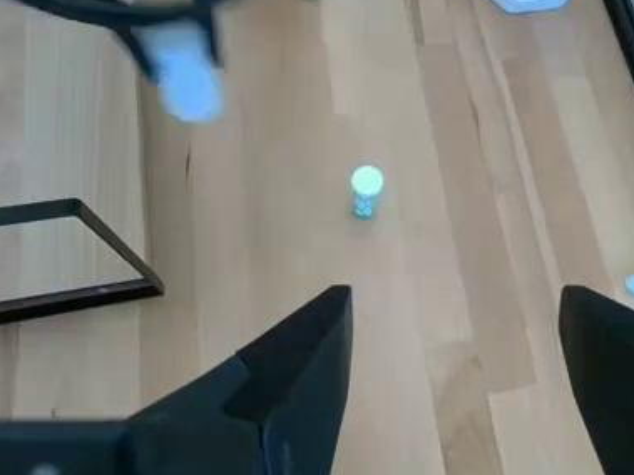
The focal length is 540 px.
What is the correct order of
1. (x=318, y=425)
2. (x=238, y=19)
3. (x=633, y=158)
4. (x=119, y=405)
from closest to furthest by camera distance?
1. (x=318, y=425)
2. (x=119, y=405)
3. (x=633, y=158)
4. (x=238, y=19)

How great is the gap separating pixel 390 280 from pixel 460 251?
73 millimetres

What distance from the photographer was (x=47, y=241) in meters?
0.46

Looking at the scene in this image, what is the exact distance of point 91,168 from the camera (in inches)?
18.84

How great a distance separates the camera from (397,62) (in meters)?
0.57

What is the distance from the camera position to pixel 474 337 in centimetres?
46.9

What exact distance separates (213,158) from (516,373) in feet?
1.13

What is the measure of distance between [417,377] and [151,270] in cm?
23.5

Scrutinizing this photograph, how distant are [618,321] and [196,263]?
44.3 cm

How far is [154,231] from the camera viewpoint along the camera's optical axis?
1.667 feet

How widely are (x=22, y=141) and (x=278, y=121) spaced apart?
21.9 cm

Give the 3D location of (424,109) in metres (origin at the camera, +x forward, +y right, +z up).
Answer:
(0.549, 0.112, 0.133)

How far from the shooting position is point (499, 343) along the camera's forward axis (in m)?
0.47

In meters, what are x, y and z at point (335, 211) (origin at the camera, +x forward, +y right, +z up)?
(0.512, 0.019, 0.025)

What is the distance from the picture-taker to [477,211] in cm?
50.9

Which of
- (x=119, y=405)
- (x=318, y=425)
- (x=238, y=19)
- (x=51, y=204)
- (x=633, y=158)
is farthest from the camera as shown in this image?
(x=238, y=19)

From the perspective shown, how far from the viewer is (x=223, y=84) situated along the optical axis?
1.841 ft

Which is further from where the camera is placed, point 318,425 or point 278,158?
point 278,158

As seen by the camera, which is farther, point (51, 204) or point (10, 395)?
point (10, 395)

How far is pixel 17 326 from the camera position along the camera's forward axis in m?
0.48

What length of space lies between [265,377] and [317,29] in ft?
1.87

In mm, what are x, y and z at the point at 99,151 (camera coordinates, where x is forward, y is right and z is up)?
(484, -181, 73)
